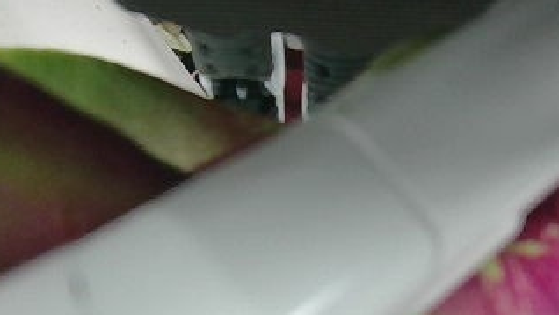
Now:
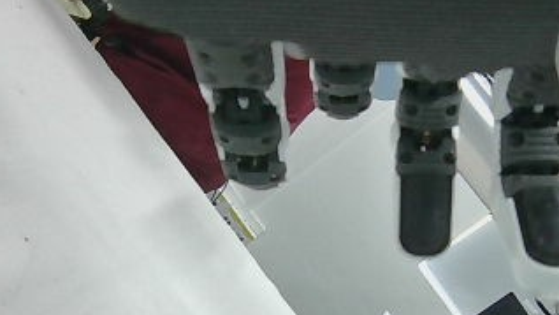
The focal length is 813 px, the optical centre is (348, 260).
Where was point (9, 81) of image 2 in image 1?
hidden
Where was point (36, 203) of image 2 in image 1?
hidden
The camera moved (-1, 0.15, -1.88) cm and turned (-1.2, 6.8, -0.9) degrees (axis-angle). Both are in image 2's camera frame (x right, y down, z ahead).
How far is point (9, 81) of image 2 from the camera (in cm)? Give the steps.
Match in image 1: hidden, so can't triangulate
Depth ≈ 86.6 cm
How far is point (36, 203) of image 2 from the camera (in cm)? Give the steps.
Match in image 1: hidden, so can't triangulate
Depth ≈ 74.8 cm
